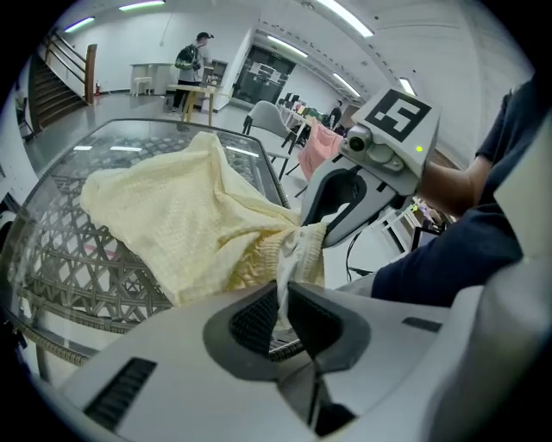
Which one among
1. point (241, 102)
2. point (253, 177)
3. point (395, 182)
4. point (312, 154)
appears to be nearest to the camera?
point (395, 182)

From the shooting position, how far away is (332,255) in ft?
4.492

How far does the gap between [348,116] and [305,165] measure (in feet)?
17.785

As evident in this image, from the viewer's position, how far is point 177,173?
0.639 feet

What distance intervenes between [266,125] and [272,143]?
0.654 ft

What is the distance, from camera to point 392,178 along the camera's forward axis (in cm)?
10.2

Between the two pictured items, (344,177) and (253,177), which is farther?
(253,177)

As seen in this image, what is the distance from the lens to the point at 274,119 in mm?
1152

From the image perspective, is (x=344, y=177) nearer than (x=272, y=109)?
Yes

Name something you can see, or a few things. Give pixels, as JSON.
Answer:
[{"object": "pale yellow pants", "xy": [172, 224]}, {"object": "glass bench", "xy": [111, 142]}]

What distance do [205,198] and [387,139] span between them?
24.8cm

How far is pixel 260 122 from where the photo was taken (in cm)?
110.8

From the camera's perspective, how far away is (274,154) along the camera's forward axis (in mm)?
1085

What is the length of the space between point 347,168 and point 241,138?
0.449 meters

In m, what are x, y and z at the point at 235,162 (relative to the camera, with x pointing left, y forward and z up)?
(0.116, 0.333, 0.158)

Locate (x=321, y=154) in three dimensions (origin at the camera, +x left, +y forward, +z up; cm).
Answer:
(-47.4, 131.0, 71.8)

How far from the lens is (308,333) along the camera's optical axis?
7.8 cm

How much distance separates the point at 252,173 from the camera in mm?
329
